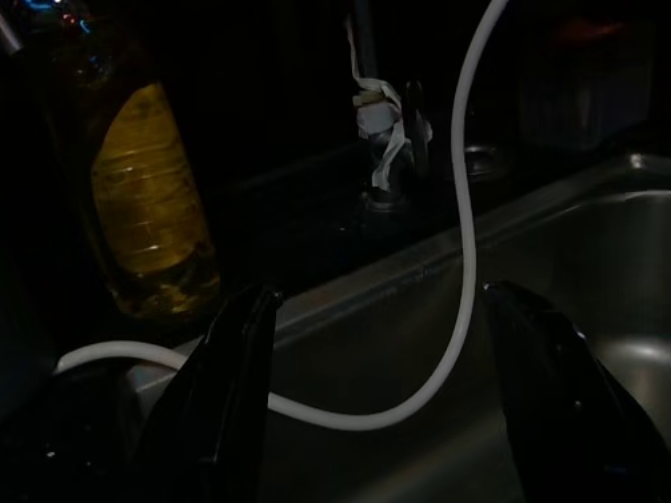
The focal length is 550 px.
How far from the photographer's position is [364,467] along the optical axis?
1.467 ft

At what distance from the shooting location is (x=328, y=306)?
41.4 cm

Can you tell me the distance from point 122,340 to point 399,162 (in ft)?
0.795

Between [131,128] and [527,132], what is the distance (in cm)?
39.2

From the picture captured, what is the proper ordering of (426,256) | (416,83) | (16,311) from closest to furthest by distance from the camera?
(16,311)
(416,83)
(426,256)

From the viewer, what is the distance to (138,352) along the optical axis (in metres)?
0.351

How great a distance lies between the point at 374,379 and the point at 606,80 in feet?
1.164

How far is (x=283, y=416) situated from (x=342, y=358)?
66 mm

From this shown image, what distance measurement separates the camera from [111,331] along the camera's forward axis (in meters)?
0.382

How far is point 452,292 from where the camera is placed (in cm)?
45.9

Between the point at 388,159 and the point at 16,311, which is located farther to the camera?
the point at 388,159

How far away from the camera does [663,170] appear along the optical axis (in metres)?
0.503

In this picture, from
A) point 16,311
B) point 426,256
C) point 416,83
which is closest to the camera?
point 16,311

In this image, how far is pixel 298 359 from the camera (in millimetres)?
403

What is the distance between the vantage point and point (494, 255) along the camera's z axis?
1.533 ft

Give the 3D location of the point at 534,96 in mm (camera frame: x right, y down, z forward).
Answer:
(197, -154, 526)

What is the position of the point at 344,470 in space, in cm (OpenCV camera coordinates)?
(0.7, 17.4, 43.7)

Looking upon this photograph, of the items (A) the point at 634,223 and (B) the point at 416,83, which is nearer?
(B) the point at 416,83

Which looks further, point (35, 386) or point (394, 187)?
point (394, 187)

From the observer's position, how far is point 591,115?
1.675 feet

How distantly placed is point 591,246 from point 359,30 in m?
0.294

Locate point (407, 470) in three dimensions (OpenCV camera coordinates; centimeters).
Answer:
(6.1, 18.4, 46.3)

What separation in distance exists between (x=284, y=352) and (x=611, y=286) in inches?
12.81
